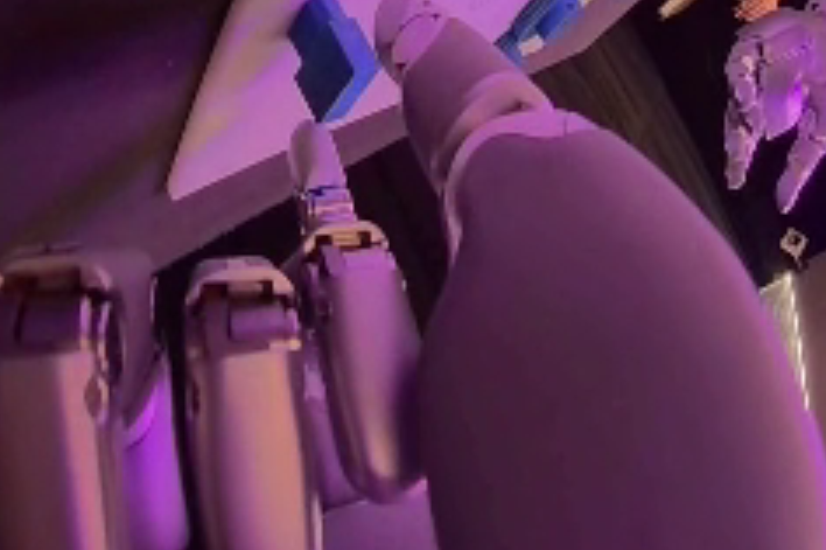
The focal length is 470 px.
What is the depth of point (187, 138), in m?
0.146
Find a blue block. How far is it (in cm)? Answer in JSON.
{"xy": [334, 47], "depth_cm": 12.5}
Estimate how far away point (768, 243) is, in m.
2.546
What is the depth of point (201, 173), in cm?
17.1
